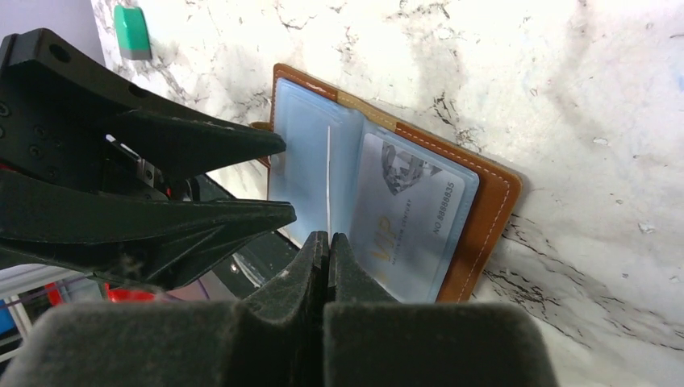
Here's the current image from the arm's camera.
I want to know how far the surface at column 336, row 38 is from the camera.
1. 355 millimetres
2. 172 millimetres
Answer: 2. 172 millimetres
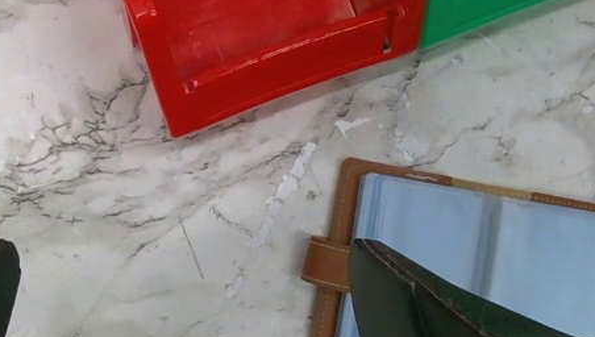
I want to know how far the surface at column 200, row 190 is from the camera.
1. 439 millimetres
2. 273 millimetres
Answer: 2. 273 millimetres
